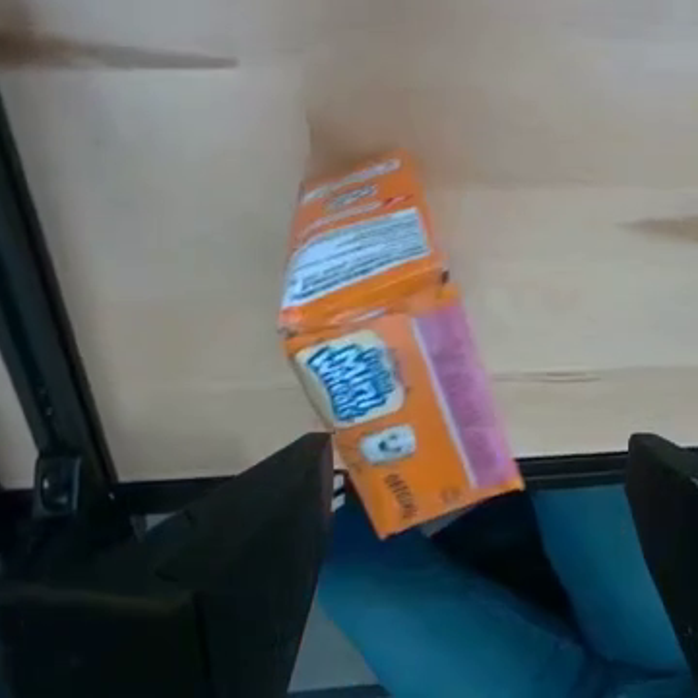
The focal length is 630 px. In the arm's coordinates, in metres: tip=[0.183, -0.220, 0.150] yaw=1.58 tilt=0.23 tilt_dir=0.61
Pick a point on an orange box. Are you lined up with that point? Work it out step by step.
Orange box: at (380, 349)
Going straight down, the gripper lands at: (450, 343)
Offset right in the picture ≈ -0.016 m
Offset up in the picture ≈ 0.000 m
Picture right, in the arm's axes = (cos(yaw), sin(yaw)) = (cos(1.58), sin(1.58)) = (-0.009, 1.000)
Picture up, in the arm's axes = (-sin(yaw), cos(yaw)) = (-1.000, -0.009)
Move = offset right * picture right + offset up * picture up = -0.016 * (-0.009, 1.000) + 0.000 * (-1.000, -0.009) = (0.000, -0.016) m
New position = tip + move = (0.183, -0.220) + (0.000, -0.016) = (0.183, -0.236) m
Distance to move = sqrt(0.000^2 + (-0.016)^2) = 0.016 m
Lined up (within 0.02 m)? 0.016 < 0.02, so yes
